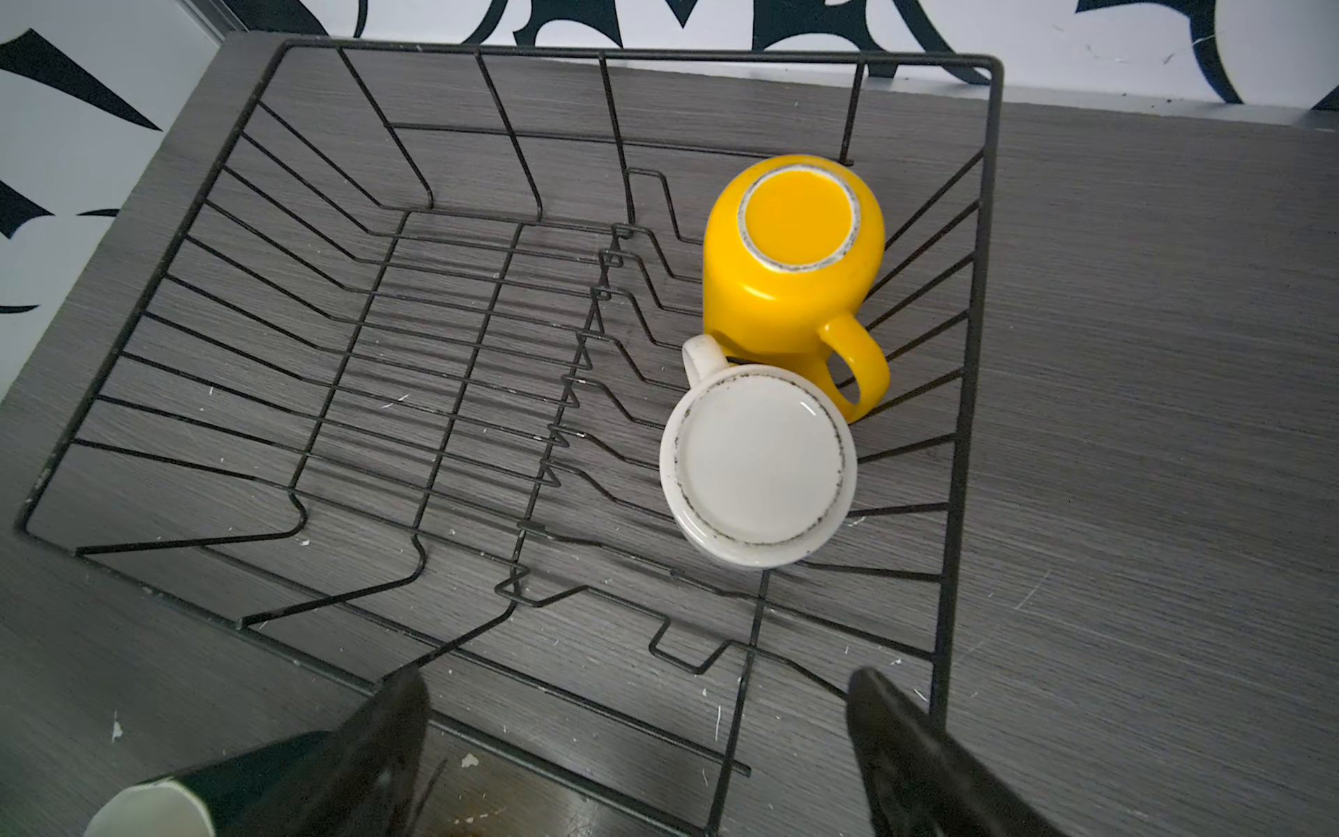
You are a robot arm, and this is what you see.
- To be placed on the white mug at pixel column 755, row 443, does the yellow mug at pixel column 792, row 245 have to go down or up in the frame?
A: up
B: down
- B: down
- Is the white mug at pixel column 755, row 443 slimmer than 1 inch?
A: Yes
B: No
- B: No
